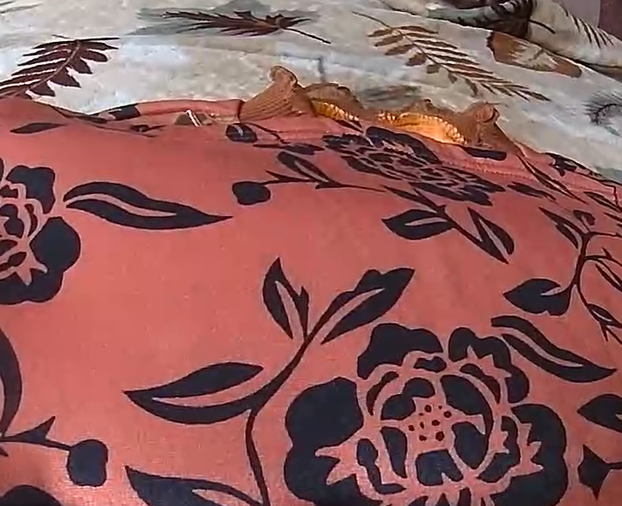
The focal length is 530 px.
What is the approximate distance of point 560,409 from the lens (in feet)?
0.44

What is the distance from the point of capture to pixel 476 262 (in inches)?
6.51

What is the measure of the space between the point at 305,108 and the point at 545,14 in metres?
0.48

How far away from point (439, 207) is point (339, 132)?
76 mm

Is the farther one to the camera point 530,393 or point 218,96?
point 218,96

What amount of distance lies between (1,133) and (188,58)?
0.17 metres

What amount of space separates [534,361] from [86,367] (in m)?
0.12

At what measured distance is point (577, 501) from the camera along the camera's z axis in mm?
119

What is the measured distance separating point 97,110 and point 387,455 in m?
0.24

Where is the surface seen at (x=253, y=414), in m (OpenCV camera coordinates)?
(-0.013, 0.038, 0.119)

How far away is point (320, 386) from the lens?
0.13 metres

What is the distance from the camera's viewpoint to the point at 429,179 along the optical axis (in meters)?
0.21

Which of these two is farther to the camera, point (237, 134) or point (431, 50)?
point (431, 50)

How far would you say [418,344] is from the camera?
0.14 meters

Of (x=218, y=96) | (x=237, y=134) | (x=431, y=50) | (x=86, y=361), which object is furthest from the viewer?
(x=431, y=50)

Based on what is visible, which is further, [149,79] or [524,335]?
[149,79]

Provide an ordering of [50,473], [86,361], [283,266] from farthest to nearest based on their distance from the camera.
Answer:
[283,266], [86,361], [50,473]

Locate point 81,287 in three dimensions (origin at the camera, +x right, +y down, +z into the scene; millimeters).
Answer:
(-63, 8, 137)

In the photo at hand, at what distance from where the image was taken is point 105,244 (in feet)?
0.48

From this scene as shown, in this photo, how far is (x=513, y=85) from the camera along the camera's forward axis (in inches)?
16.78

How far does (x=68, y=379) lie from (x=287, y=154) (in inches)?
4.62

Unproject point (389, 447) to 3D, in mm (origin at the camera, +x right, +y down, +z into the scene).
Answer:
(20, 45, 119)

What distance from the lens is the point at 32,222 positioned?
152 mm
